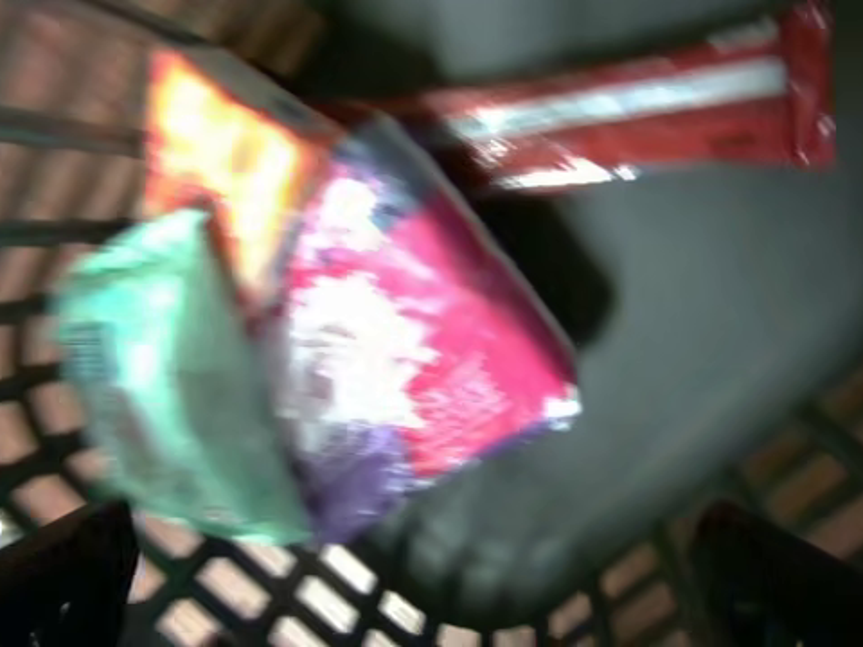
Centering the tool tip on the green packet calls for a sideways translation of 2.9 in to the left.
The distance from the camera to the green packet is 6.9 in.
